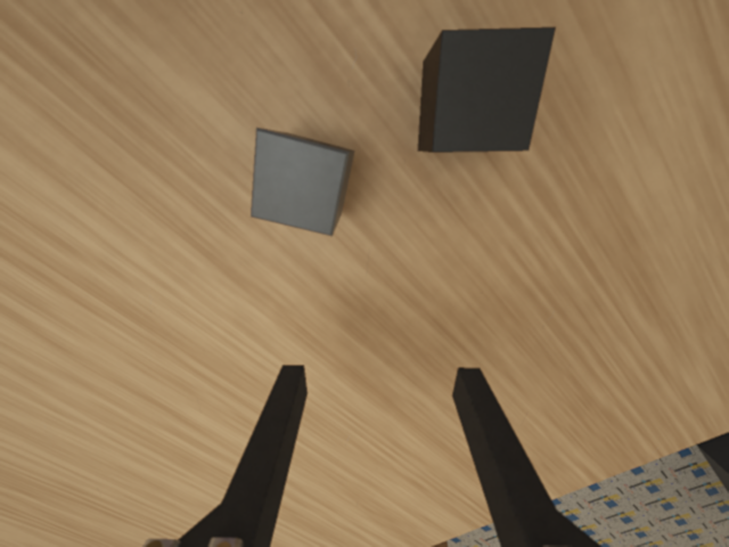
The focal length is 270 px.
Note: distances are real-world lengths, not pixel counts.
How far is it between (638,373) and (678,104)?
16.0 cm

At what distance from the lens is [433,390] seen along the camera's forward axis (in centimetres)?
19.1

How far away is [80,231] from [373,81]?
17.0cm

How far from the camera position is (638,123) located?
0.394 feet

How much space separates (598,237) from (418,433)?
0.582 ft

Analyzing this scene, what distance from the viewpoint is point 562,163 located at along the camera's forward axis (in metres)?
0.13

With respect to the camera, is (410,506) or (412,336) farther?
(410,506)

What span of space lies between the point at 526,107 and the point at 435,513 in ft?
1.08

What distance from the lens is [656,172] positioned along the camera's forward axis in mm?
128

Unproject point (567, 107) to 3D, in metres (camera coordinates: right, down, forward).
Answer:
(0.088, -0.072, 0.118)

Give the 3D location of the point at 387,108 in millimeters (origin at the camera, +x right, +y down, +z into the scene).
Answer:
(10, -72, 120)

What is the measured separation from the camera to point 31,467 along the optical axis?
240 mm

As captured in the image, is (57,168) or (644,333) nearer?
(57,168)

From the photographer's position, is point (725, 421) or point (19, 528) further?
point (19, 528)

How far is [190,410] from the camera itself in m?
0.20

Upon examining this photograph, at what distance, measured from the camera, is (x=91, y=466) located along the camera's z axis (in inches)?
9.33

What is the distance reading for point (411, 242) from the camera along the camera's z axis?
0.14 m

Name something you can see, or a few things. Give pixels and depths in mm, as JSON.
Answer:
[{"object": "cube", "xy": [483, 89], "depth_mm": 88}, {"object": "block", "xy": [299, 181], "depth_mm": 96}]
